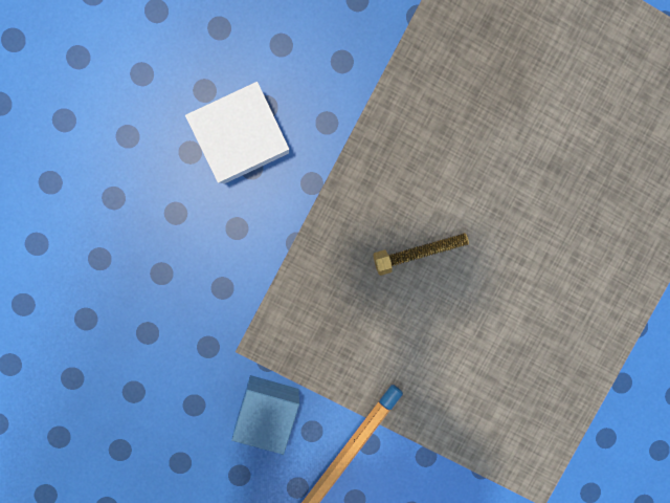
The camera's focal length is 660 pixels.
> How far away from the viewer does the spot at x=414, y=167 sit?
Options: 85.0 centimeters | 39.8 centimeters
39.8 centimeters
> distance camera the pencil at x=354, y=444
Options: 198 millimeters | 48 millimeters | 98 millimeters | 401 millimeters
401 millimeters
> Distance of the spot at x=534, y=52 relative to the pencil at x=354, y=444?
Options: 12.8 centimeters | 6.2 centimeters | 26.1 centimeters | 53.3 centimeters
26.1 centimeters
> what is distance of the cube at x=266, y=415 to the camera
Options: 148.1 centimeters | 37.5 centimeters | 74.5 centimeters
37.5 centimeters
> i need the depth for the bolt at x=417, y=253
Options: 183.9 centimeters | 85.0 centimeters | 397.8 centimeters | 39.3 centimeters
39.3 centimeters
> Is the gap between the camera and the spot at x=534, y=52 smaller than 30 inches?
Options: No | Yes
Yes
